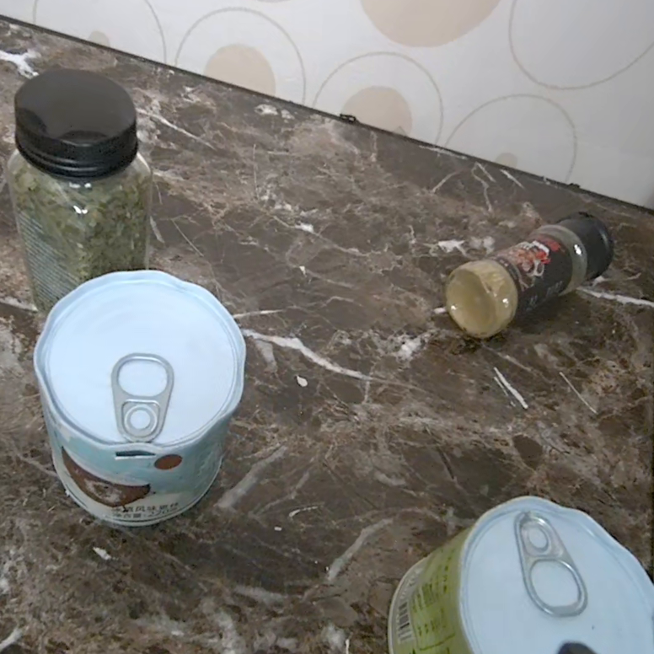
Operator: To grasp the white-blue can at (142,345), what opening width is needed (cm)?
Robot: 6.8 cm.
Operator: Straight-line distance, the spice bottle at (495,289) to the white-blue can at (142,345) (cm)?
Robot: 19.4 cm.
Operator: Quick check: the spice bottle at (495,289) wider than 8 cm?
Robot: No.
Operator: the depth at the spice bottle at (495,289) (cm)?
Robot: 30.0 cm.
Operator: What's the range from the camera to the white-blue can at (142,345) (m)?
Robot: 0.207 m.
